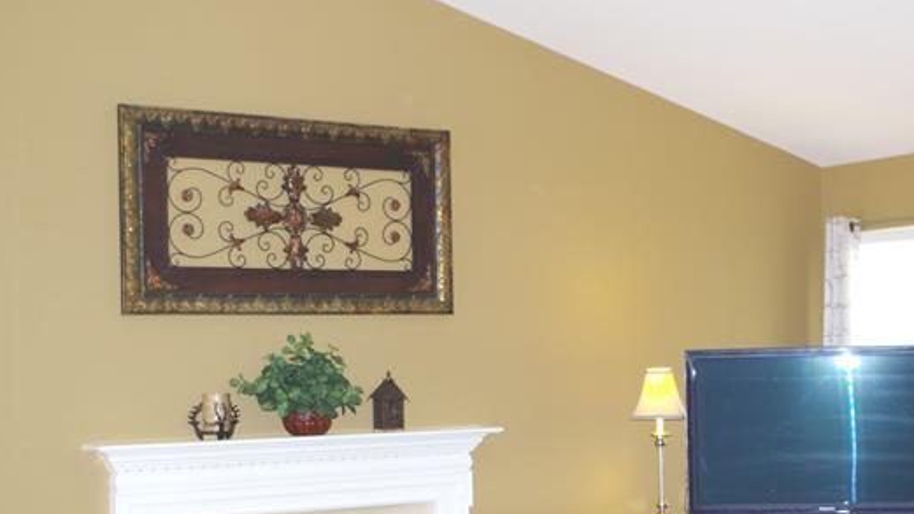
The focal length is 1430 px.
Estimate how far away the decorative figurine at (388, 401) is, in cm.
582.1
